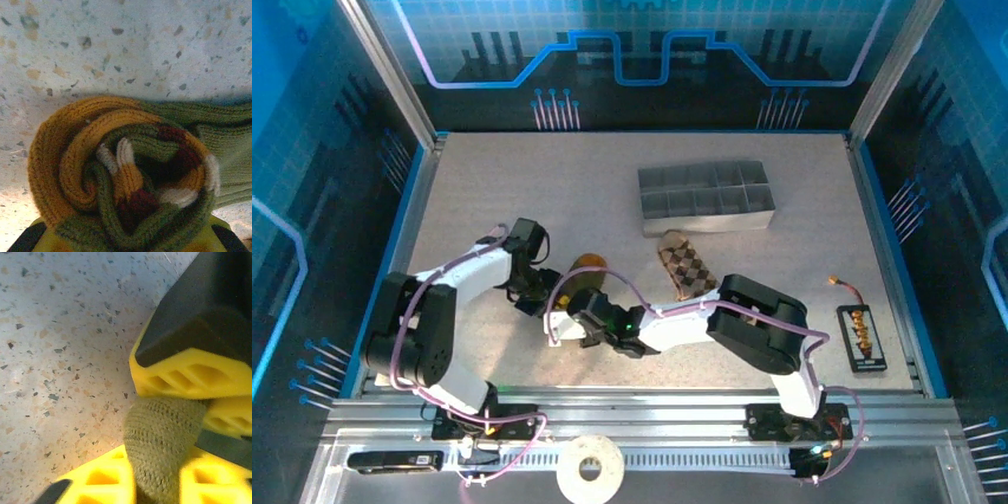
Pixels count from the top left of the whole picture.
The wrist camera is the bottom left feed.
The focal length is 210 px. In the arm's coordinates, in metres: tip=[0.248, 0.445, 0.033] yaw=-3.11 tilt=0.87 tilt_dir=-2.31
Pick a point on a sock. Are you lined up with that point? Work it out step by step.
Sock: at (161, 435)
Spot straight below the gripper: (133, 449)
Gap right in the picture ≈ -0.014 m (measured in the arm's xy plane; from this camera angle, the point appears right of the landing spot)
Gap up in the picture ≈ 0.012 m
Picture right, in the arm's axes = (cos(yaw), sin(yaw)) = (cos(-3.11), sin(-3.11)) = (-1.000, -0.032)
Picture up, in the arm's axes = (-sin(yaw), cos(yaw)) = (0.032, -1.000)
Move = gap right * picture right + gap up * picture up = -0.014 * (-1.000, -0.032) + 0.012 * (0.032, -1.000) = (0.014, -0.012) m
Target = tip + move = (0.248, 0.445) + (0.014, -0.012) = (0.262, 0.433) m
Distance to move = sqrt(0.014^2 + (-0.012)^2) = 0.018 m
Lined up (within 0.02 m)? 0.018 < 0.02, so yes
